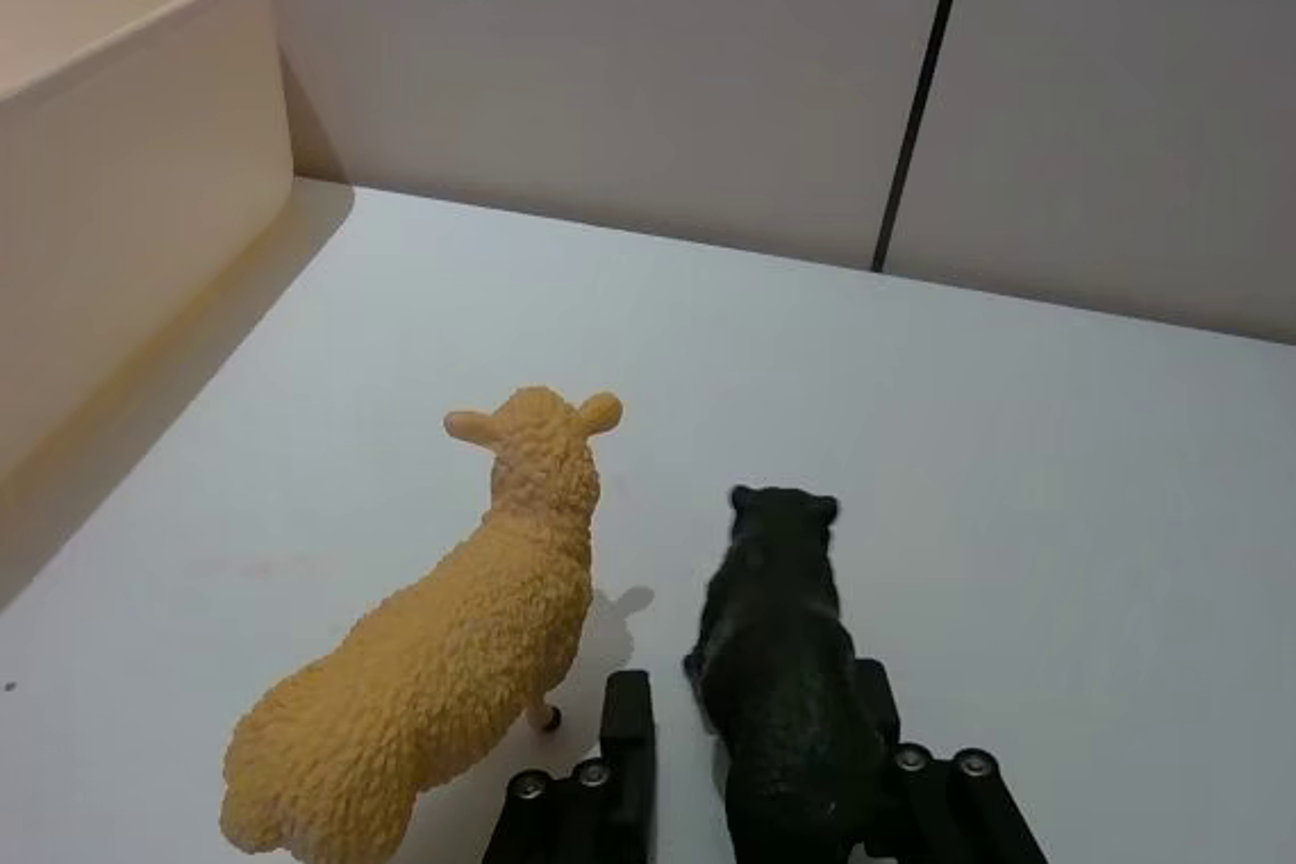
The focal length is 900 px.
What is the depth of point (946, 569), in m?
0.23
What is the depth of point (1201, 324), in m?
0.33
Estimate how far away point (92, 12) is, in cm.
28.8
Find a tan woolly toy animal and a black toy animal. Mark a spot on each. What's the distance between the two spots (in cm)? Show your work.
Tan woolly toy animal: at (376, 724), depth ≈ 12.3 cm
Black toy animal: at (769, 662), depth ≈ 14.9 cm
Difference in the image plane ≈ 5.5 cm
Depth difference = 14.9 - 12.3 = 2.6 cm
Total distance = √(difference in the image plane² + depth difference²) = √(5.5² + 2.6²) = 6.1 cm
